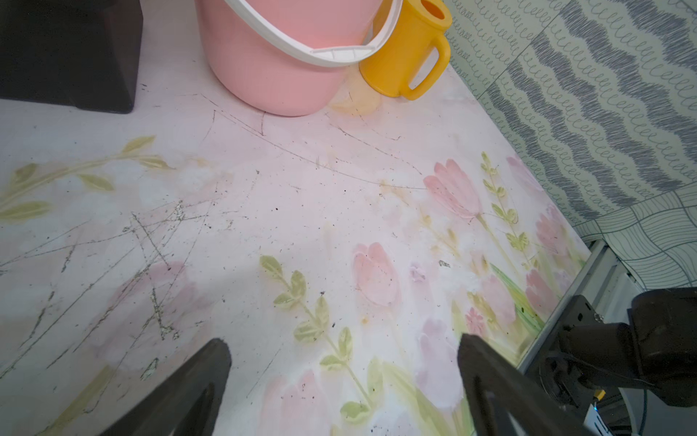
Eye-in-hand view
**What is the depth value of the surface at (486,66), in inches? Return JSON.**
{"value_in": 23.1}

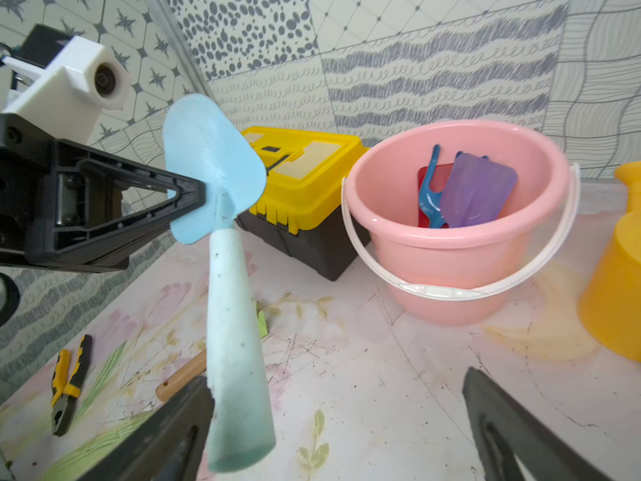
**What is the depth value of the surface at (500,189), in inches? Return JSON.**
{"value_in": 12.3}

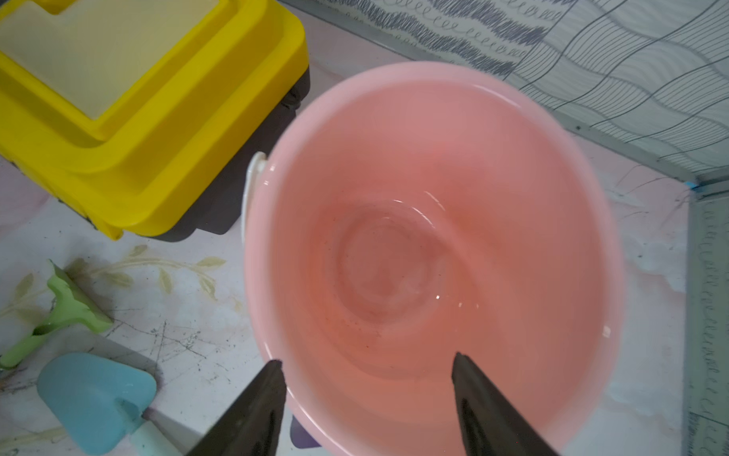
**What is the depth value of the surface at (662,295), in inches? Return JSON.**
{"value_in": 14.9}

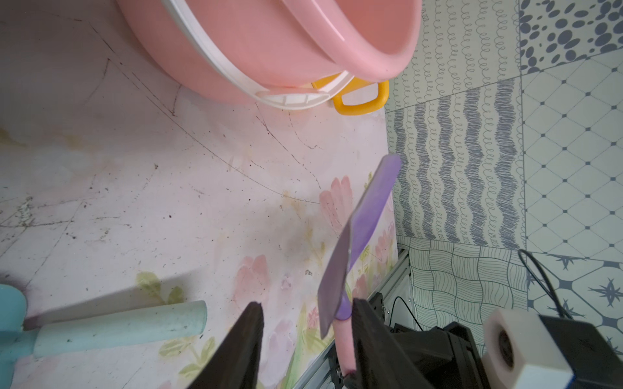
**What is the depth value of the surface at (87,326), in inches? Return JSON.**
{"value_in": 5.9}

